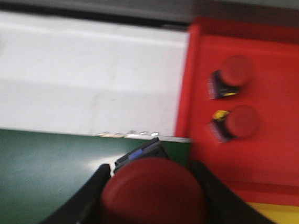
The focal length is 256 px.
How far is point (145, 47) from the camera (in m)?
0.39
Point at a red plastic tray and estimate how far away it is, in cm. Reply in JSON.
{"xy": [287, 144], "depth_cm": 36.1}
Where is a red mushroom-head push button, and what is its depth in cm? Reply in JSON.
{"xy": [152, 202], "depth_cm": 8.1}
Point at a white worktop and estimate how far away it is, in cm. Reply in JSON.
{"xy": [82, 81], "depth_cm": 38.2}
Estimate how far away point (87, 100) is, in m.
0.38
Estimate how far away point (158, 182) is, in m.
0.08
